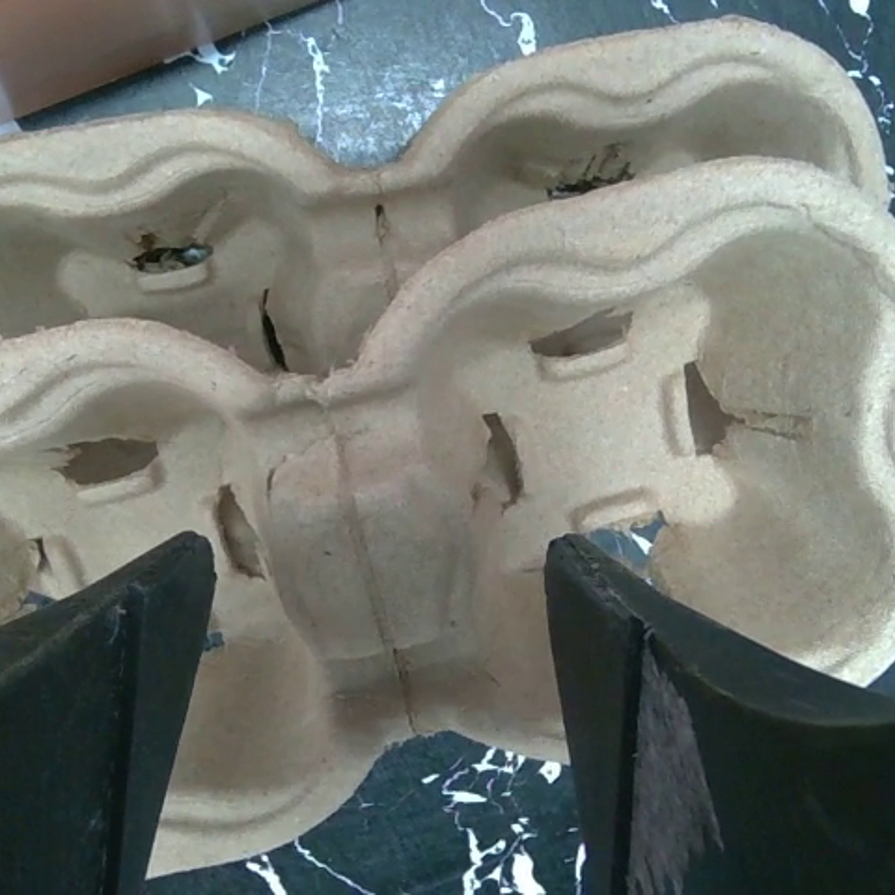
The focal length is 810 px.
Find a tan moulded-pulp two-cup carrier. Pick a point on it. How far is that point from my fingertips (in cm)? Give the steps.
Where the fingertips would meet: at (372, 551), depth ≈ 14.9 cm
Tan moulded-pulp two-cup carrier: at (317, 433), depth ≈ 13.9 cm
Forward = object depth - fingertip depth = 13.9 - 14.9 = -1.0 cm
Right of the fingertips ≈ -0.9 cm
Down from the fingertips ≈ -2.1 cm
Total distance = √(forward² + right² + down²) = √((-1.0)² + (-0.9)² + (-2.1)²) = 2.5 cm
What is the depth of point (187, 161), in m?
0.161
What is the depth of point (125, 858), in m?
0.107
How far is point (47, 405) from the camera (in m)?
0.136
